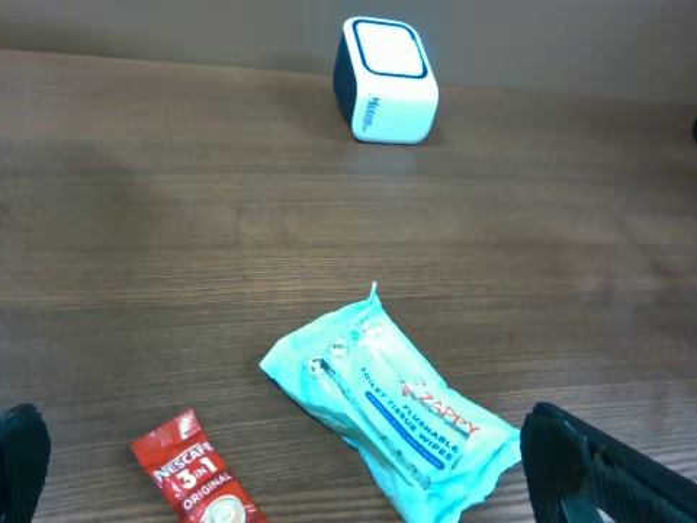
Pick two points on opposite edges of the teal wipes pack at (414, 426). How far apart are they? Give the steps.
True span ≈ 12.0 cm
Endpoints: (315, 321), (484, 499)
Apparent span = √((484 − 315)² + (499 − 321)²) = 245 px
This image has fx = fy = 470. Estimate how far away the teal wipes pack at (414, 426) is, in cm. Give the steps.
Depth = focal length × true span / apparent span = 470 × 12.0 / 245 = 23.0 cm
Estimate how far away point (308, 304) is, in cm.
31.7
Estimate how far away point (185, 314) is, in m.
0.294
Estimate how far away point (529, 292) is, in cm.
36.1
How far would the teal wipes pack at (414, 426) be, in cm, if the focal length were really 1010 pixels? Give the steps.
Depth = focal length × true span / apparent span = 1010 × 12.0 / 245 = 49.5 cm
